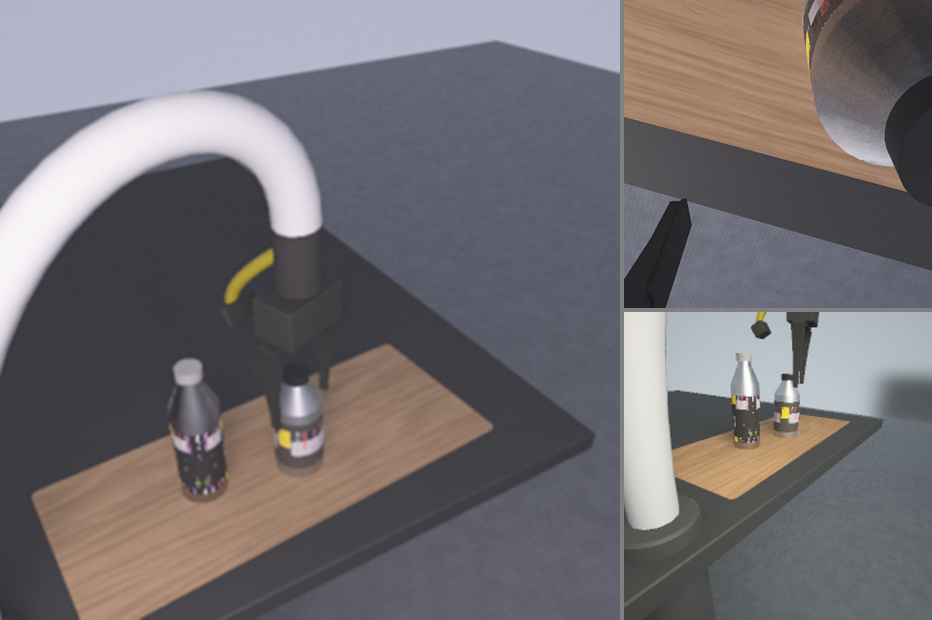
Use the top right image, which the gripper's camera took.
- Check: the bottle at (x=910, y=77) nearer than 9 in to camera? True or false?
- True
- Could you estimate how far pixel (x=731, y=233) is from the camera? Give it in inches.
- 53.5 in
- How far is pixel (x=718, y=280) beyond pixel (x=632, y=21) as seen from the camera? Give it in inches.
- 50.0 in
